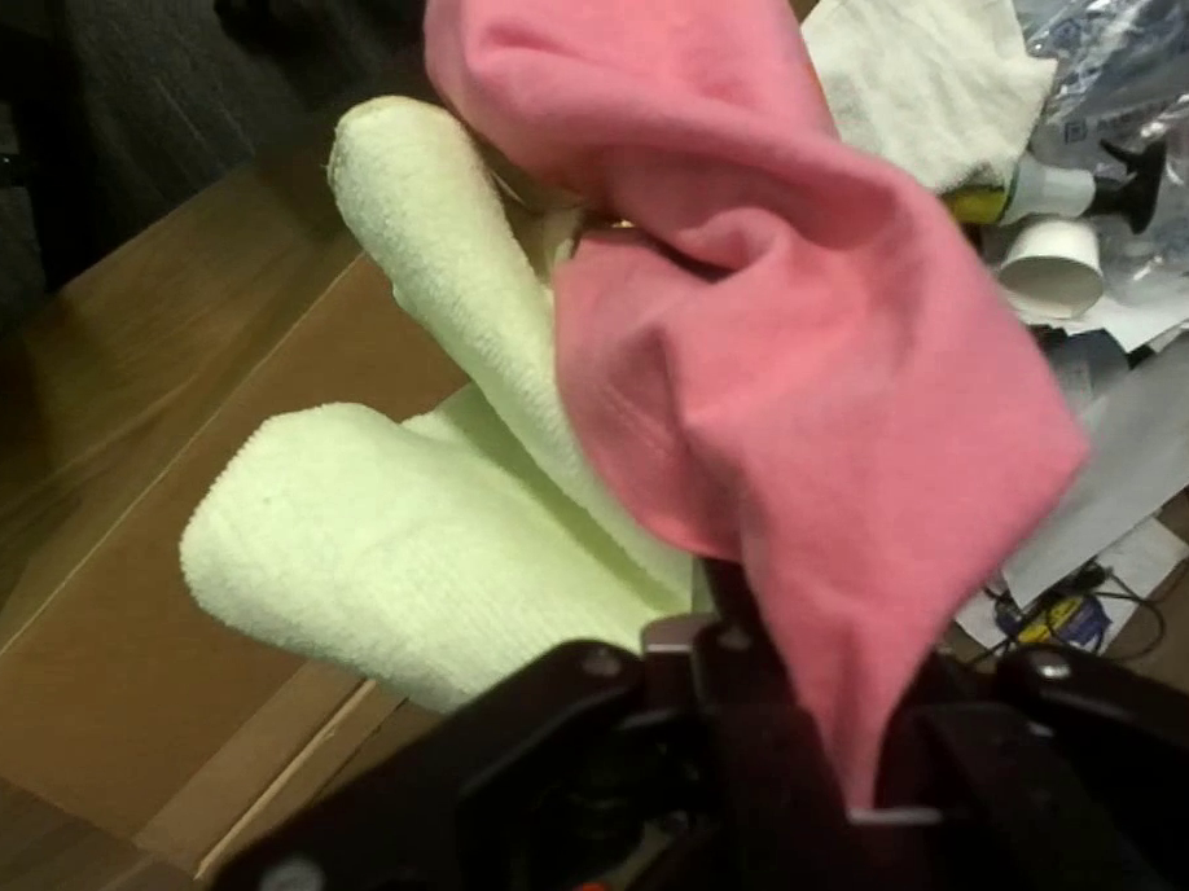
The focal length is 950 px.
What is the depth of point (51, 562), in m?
0.641
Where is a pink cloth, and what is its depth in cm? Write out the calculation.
Position in the image: (826, 431)
Edge pixels: (585, 451), (925, 191)
Size in pixels = sqrt((925 - 585)^2 + (451 - 191)^2) = 428 px
Real size ≈ 6.6 cm
Distance from the camera = focal length * real size / size in pixels = 950 * 6.6 / 428 = 14.6 cm
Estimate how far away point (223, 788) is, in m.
0.601
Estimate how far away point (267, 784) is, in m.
0.608
